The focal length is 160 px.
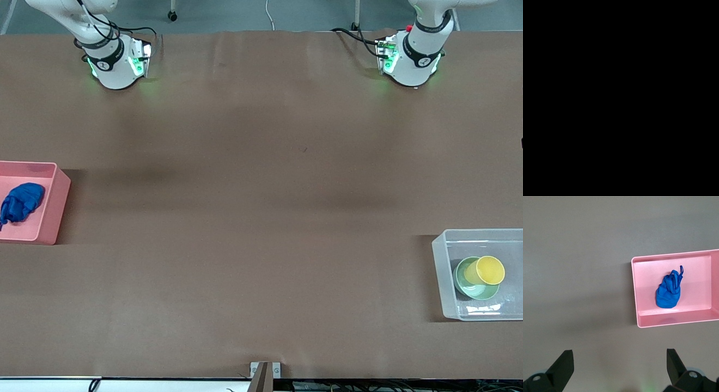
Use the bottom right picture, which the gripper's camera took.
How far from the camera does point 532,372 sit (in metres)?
0.704

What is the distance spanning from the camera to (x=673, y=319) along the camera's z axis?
0.576 meters

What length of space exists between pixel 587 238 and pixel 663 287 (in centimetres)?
33.9

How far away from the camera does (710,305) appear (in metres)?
0.617

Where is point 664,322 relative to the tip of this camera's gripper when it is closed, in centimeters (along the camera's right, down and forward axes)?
(16.0, 4.2, 39.9)

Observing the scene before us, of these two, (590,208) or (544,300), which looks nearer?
(590,208)

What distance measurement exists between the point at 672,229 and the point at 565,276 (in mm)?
444

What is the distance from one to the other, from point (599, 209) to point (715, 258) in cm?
46.0

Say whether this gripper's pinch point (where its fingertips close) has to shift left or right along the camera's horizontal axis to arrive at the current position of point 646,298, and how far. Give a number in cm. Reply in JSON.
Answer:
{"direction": "right", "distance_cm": 10.4}

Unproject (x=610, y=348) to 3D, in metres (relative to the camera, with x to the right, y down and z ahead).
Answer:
(-0.042, 0.232, 0.669)

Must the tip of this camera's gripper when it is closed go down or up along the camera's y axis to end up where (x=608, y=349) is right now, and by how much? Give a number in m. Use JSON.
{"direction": "down", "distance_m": 0.174}

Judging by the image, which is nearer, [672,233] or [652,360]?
[672,233]

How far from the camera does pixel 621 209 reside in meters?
0.574

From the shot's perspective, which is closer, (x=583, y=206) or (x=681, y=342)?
(x=583, y=206)

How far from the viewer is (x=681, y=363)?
0.119 m

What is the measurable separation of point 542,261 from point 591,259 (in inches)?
7.48

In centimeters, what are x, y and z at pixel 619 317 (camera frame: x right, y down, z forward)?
(-0.5, 9.5, 64.4)

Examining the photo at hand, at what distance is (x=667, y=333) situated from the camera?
647 millimetres

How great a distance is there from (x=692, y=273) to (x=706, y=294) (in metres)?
0.106

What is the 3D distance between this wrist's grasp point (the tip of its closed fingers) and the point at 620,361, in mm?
562

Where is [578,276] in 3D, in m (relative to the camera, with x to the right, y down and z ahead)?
(-0.163, -0.067, 0.623)

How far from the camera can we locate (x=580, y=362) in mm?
686

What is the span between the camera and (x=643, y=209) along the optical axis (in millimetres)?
570

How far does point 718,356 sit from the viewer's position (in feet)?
2.148

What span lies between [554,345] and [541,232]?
0.452 metres
